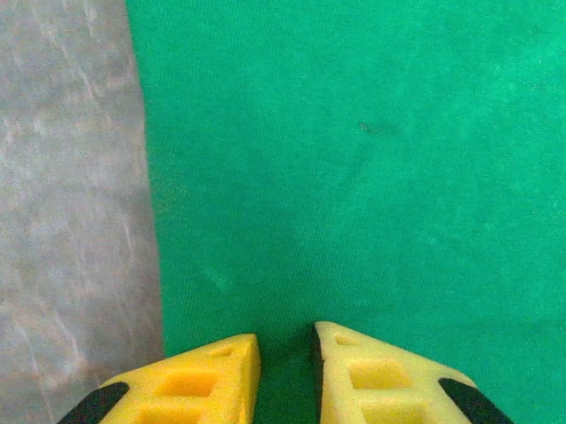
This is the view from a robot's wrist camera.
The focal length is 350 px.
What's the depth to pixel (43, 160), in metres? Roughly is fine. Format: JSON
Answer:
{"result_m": 0.08}
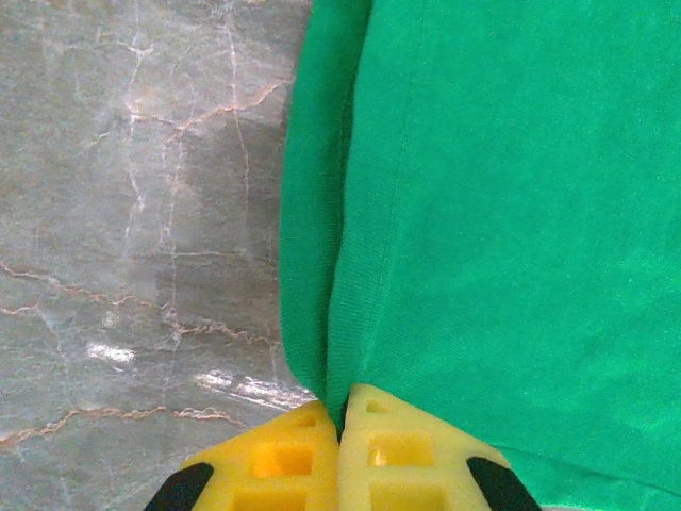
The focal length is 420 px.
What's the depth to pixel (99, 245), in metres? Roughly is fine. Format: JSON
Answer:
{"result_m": 0.11}
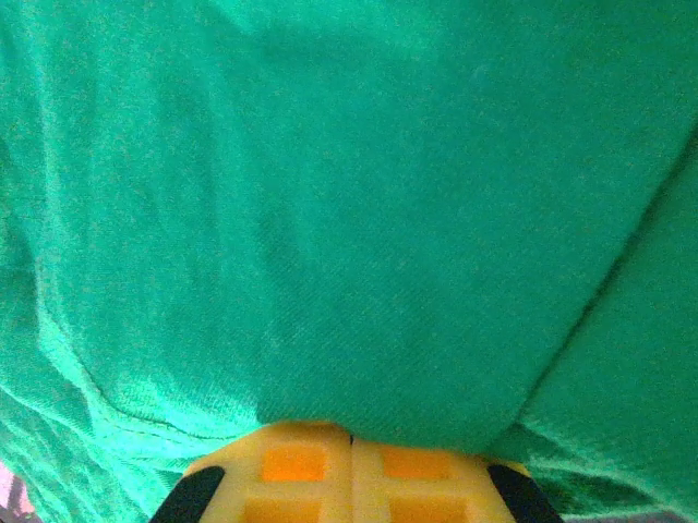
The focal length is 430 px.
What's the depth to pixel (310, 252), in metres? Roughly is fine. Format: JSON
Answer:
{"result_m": 0.07}
